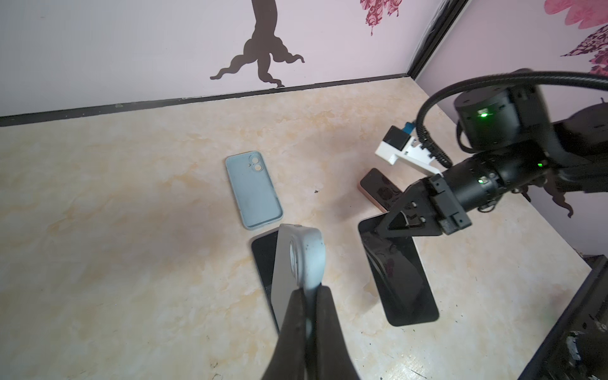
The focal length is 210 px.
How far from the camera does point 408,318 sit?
29.0 centimetres

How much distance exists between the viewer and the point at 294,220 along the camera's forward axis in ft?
1.30

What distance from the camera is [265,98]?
55.0 cm

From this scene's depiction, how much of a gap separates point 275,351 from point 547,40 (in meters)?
0.86

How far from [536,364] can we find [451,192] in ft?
1.26

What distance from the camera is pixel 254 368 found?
0.28m

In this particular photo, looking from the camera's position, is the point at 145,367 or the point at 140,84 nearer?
the point at 145,367

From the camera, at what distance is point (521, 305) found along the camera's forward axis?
0.42 metres

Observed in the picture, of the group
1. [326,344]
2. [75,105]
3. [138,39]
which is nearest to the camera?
[326,344]

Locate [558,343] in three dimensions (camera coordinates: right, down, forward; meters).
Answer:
(0.461, 0.280, 0.390)

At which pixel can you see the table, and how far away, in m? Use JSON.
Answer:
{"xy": [131, 230], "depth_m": 0.328}

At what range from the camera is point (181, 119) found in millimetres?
455

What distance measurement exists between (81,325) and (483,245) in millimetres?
701

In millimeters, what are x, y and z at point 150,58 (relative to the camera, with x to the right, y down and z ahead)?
(-314, -228, 423)

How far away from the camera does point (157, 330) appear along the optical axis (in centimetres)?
27.7

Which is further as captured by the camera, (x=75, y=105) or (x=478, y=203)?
(x=75, y=105)

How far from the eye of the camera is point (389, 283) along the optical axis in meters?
0.30

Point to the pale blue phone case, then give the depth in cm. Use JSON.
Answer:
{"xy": [304, 250], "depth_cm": 9.2}

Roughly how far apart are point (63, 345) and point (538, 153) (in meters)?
0.59
